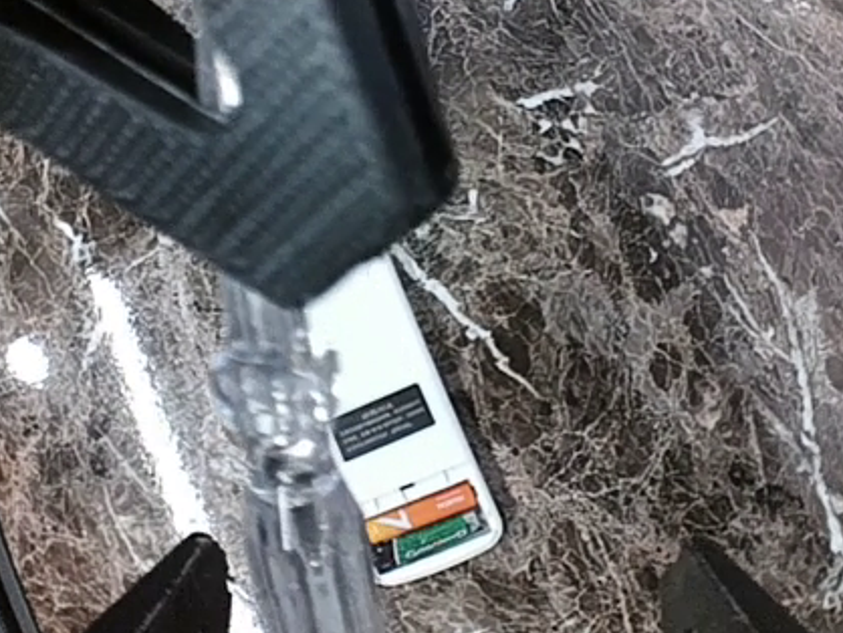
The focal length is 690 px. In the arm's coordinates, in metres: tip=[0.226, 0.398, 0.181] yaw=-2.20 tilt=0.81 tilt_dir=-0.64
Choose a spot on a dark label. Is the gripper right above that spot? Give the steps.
Dark label: at (366, 430)
Where the gripper would land: (444, 519)
Error right in the image ≈ -0.029 m
Error up in the image ≈ 0.032 m
Image right, in the arm's axes = (cos(yaw), sin(yaw)) = (cos(-2.20), sin(-2.20)) = (-0.589, -0.808)
Image up, in the arm's axes = (-sin(yaw), cos(yaw)) = (0.808, -0.589)
Move = error right × image right + error up × image up = -0.029 × (-0.589, -0.808) + 0.032 × (0.808, -0.589) = (0.043, 0.005) m
New position = tip + move = (0.226, 0.398) + (0.043, 0.005) = (0.269, 0.403) m
Distance to move = √(0.043² + 0.005²) = 0.043 m
Lined up (within 0.02 m)? 0.043 ≥ 0.02, so no
